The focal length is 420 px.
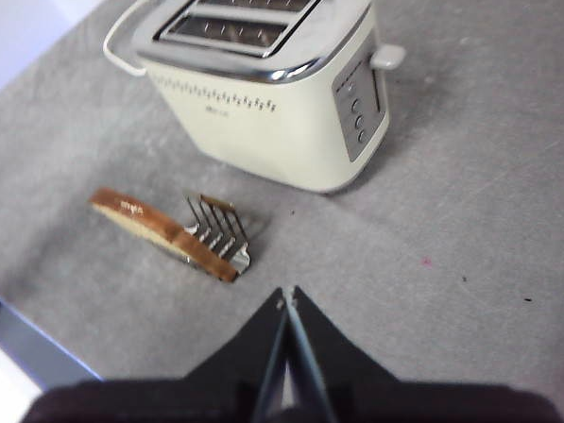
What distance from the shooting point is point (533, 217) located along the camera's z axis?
0.407 metres

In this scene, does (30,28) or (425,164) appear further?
(30,28)

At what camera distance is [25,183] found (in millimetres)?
676

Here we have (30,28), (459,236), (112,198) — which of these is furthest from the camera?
(30,28)

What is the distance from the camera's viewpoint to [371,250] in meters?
0.436

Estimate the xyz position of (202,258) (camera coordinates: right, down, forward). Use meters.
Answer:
(-0.075, 0.044, 0.402)

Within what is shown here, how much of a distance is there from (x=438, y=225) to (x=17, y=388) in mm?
482

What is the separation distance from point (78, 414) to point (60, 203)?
0.642 metres

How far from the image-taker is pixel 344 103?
1.303ft

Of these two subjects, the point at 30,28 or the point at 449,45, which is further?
the point at 30,28

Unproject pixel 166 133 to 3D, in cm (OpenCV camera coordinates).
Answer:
(-17.5, -11.8, 65.1)

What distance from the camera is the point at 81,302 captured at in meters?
0.507

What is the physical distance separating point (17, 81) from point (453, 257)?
919 millimetres

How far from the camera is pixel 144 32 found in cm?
45.8

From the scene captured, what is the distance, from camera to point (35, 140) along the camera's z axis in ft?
2.436

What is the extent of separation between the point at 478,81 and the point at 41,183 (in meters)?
0.640

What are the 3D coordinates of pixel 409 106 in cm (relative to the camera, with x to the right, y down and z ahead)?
(16.1, -13.3, 53.9)

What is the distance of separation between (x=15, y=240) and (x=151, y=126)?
0.252 metres

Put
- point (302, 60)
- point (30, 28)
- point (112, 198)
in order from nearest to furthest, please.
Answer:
point (302, 60), point (112, 198), point (30, 28)

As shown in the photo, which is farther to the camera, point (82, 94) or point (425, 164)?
point (82, 94)

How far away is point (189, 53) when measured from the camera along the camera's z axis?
41.1 centimetres

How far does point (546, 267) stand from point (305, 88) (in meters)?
0.265

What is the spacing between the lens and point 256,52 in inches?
14.77
